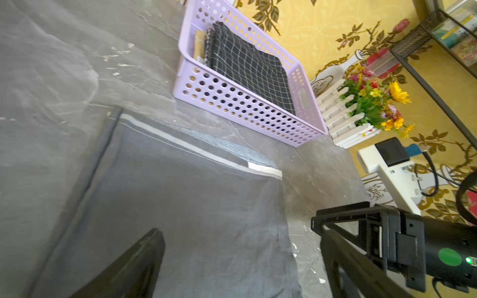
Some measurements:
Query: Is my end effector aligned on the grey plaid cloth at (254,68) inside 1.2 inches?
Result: no
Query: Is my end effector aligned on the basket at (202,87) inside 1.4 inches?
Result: no
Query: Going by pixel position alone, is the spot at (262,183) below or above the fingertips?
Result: above
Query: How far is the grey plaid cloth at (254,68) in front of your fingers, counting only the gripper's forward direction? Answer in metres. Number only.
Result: 0.336
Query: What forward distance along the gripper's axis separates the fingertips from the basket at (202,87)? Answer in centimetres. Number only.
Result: 20.0
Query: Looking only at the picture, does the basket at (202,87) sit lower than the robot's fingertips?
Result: no
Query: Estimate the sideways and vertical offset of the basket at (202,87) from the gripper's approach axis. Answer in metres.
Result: left 0.056, up 0.046
